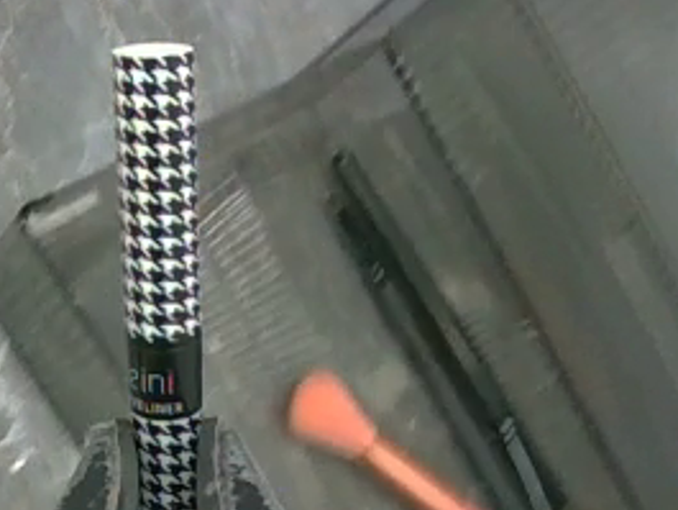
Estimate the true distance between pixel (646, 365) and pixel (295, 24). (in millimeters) 182 millimeters.
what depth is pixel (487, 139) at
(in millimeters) 337 millimeters.
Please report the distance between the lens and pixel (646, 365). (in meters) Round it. 0.32 meters.
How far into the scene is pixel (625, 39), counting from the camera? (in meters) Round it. 0.30 meters.
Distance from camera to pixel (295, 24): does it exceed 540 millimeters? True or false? False.
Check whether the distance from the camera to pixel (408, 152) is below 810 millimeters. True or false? True.
